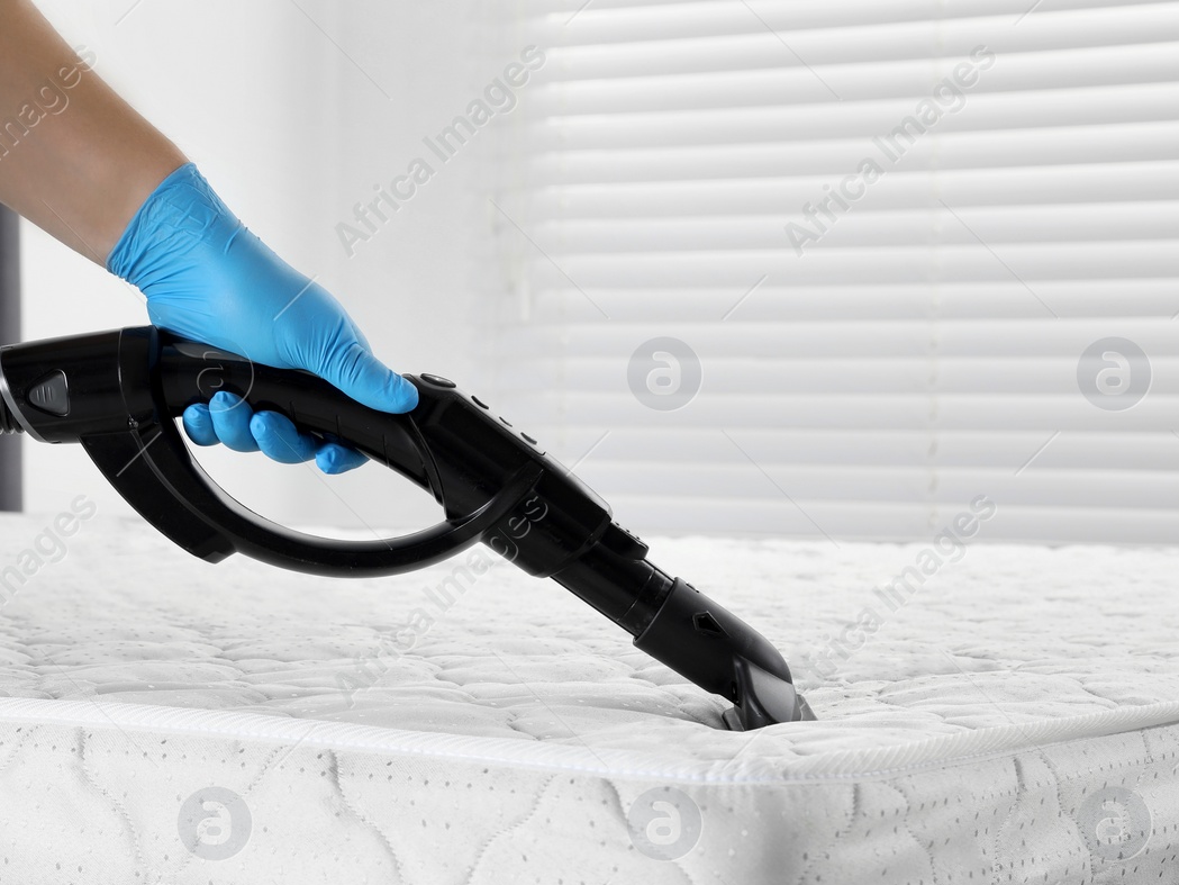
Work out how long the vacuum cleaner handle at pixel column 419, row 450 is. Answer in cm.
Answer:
~35.1 cm
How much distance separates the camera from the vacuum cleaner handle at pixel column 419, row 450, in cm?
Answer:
~97.3 cm
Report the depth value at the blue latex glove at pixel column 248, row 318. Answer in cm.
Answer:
~106.8 cm
